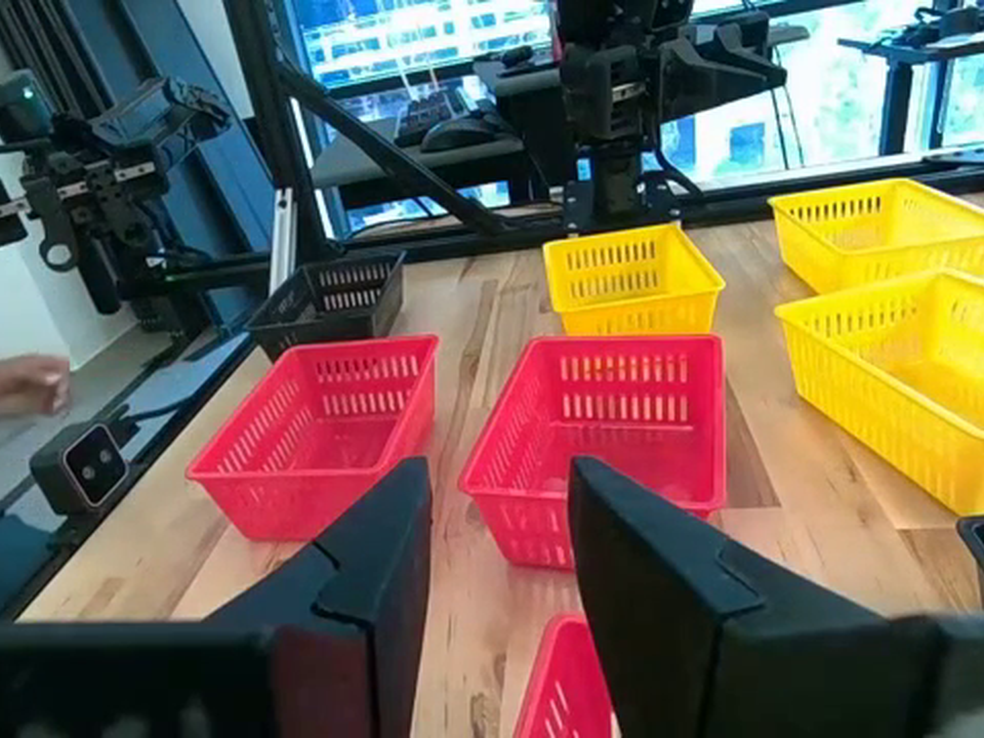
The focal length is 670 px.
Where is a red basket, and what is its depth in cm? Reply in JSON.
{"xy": [333, 419], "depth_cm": 49.3}
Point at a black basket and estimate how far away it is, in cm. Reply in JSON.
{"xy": [351, 285], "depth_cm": 68.1}
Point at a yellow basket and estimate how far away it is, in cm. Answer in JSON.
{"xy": [937, 365], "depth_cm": 40.8}
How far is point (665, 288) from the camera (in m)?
0.586
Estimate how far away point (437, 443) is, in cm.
43.6
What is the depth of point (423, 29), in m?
2.950
